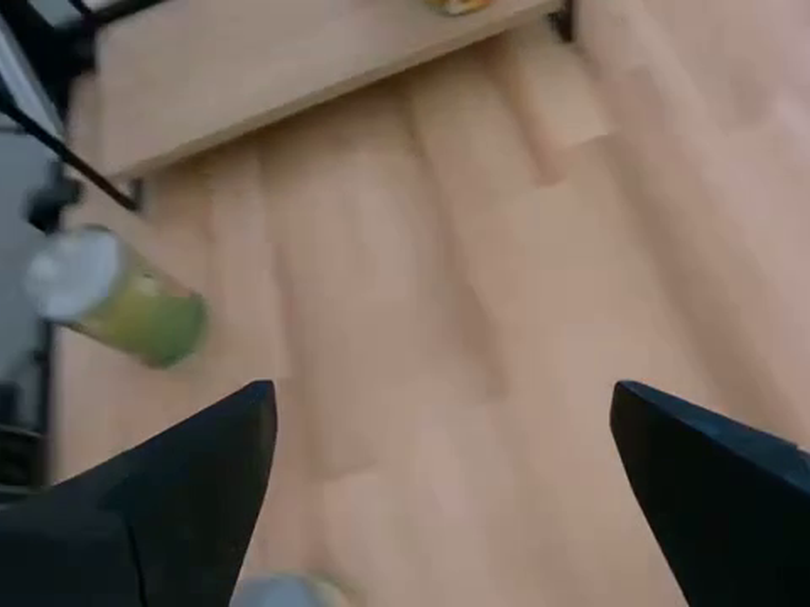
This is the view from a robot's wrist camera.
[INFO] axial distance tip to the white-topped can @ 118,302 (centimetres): 23
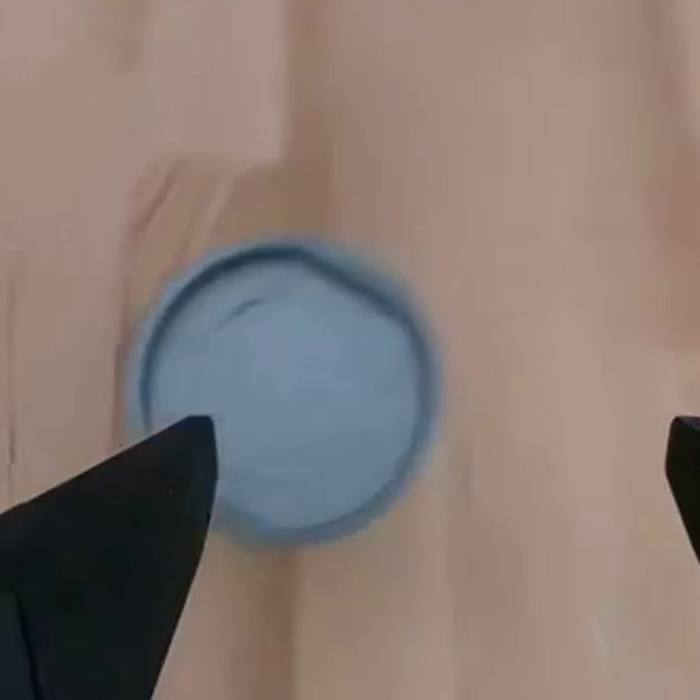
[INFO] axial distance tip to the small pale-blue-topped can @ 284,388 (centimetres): 3
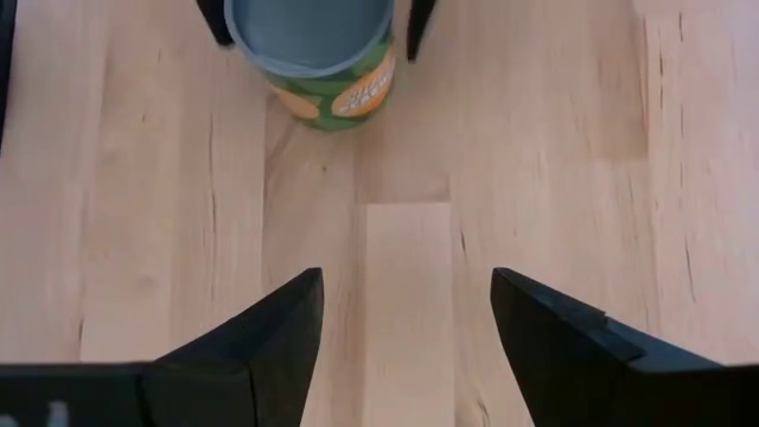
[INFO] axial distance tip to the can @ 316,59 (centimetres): 6
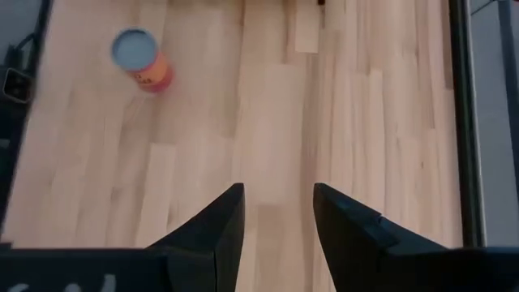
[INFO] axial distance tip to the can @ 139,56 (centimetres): 30
